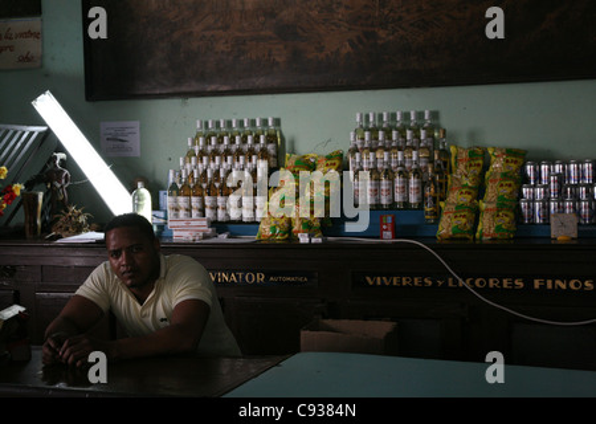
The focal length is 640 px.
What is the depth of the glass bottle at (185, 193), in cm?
408.2
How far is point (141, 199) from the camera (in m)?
4.211
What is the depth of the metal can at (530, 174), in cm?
357.4
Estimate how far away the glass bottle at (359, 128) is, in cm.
386.9
